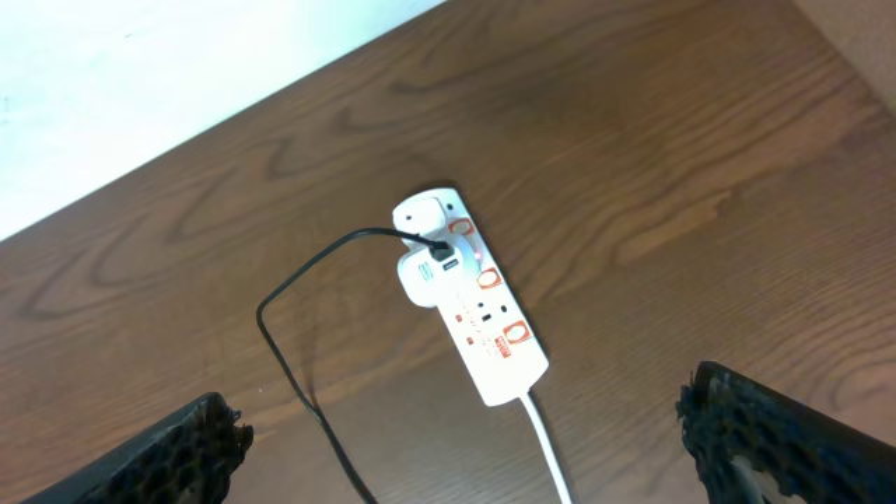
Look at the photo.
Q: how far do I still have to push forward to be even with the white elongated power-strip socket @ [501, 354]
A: around 25.1 centimeters
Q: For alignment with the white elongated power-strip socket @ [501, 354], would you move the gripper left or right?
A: right
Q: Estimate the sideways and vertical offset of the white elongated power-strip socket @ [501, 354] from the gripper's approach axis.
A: right: 4.9 centimeters / down: 17.7 centimeters
